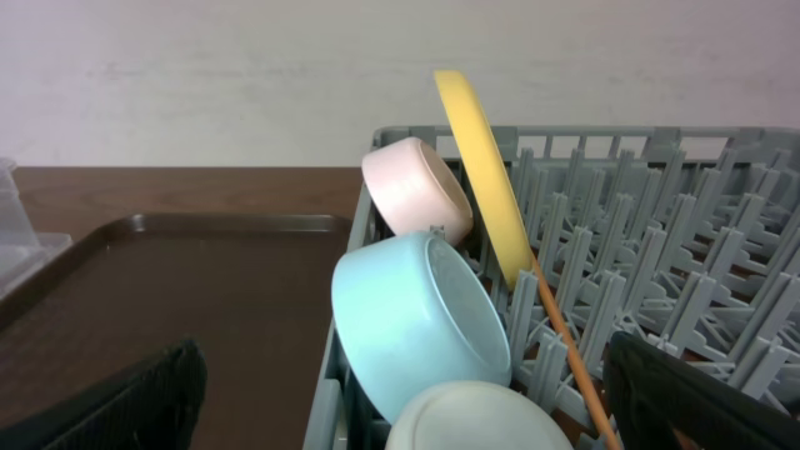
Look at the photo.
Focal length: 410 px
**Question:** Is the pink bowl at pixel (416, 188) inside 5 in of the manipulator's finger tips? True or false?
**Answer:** false

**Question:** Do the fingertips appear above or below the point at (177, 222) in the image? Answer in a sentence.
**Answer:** The fingertips appear below the point at (177, 222) in the image.

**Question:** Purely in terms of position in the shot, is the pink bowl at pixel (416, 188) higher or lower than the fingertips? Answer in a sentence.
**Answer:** The pink bowl at pixel (416, 188) is higher in the shot.

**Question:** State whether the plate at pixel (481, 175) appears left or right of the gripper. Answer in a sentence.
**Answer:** With respect to the fingers, the plate at pixel (481, 175) is located on the right.

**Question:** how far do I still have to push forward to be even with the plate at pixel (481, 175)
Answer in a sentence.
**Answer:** In the gripper's forward direction, the gap from the tips to the plate at pixel (481, 175) measures 160 mm.

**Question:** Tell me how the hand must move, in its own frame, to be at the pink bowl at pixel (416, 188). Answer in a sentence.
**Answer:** It's 15 mm to the right, 36 mm down and 229 mm forward.

